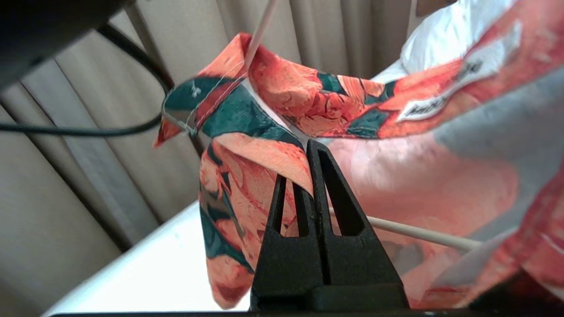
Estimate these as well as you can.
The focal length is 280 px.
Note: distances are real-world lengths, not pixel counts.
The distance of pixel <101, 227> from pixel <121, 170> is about 8.4in.
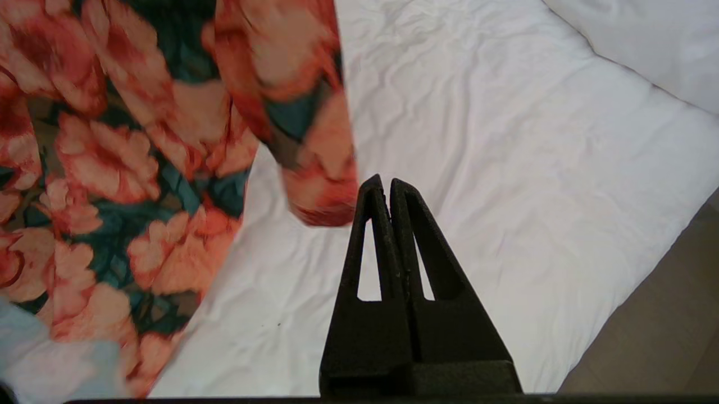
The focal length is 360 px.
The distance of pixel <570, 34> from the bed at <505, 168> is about 13.8in.
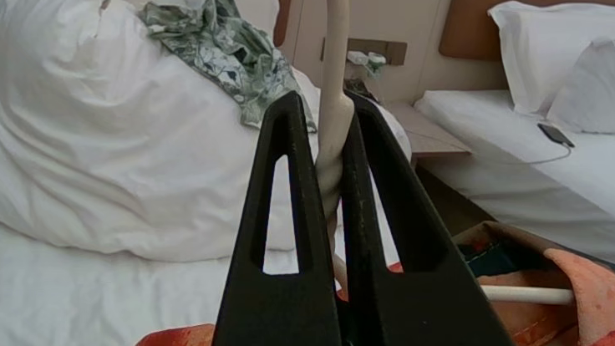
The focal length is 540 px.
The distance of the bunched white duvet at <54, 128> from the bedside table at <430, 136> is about 50.9in.
